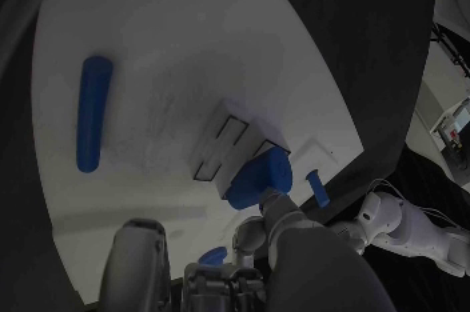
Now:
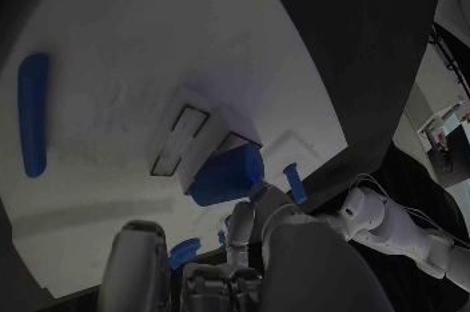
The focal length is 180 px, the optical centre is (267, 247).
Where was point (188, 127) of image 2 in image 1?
[230, 135]
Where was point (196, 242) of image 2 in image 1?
[224, 250]
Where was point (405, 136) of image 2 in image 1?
[418, 137]
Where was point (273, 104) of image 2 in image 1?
[298, 115]
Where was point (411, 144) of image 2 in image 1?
[425, 145]
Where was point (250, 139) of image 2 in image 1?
[281, 146]
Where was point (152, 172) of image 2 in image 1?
[195, 177]
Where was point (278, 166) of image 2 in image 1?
[302, 172]
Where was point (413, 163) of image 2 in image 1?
[428, 163]
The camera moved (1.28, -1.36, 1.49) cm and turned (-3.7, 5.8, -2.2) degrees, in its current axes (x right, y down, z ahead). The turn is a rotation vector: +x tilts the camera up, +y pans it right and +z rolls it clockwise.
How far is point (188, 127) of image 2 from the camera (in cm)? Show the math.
In image 1: (230, 135)
Lens distortion: too large to triangulate
Estimated depth ~ 9.3 cm
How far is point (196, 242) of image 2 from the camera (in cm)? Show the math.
In image 1: (224, 250)
Lens distortion: small
With the camera's turn undone = (224, 250) rotated by (3.7, -5.8, 2.2) degrees = (204, 236)
Shift in x = 204 - 196 = 8 px, too small to triangulate
Estimated depth ~ 31.1 cm
